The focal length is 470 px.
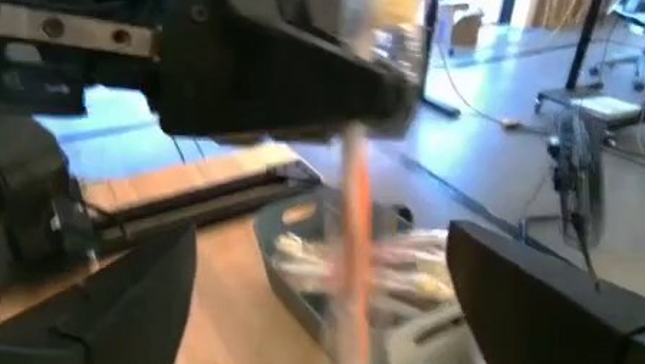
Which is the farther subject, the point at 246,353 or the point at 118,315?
the point at 246,353

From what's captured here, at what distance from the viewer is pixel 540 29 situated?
5081mm

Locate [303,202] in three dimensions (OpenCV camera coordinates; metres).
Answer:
(-0.023, 0.023, 0.554)

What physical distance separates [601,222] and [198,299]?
5.175 feet

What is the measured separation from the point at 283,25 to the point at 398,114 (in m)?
0.045

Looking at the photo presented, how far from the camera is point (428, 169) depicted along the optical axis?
8.364 ft

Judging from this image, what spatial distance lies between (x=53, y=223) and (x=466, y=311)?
0.532 metres

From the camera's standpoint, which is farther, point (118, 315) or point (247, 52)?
point (247, 52)

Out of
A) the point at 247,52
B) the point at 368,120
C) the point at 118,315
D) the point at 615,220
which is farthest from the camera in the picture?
the point at 615,220

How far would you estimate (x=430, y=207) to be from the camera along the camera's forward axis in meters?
2.234

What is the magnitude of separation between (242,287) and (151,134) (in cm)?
243.4

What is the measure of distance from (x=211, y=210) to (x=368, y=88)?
20.94 inches

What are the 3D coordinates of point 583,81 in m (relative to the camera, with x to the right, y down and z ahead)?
(1.913, -0.744, 3.517)

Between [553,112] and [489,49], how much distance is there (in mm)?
1623

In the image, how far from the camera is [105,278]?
7.3cm

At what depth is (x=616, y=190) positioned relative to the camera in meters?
2.460

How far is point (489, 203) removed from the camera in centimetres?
227.2

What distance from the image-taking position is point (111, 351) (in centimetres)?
6.4

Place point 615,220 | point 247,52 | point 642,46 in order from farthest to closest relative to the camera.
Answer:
point 642,46 → point 615,220 → point 247,52

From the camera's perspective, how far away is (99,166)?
2380mm

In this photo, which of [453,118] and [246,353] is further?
[453,118]

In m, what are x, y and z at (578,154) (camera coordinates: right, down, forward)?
(0.915, -0.101, 1.735)

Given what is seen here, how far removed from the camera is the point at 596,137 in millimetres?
1732
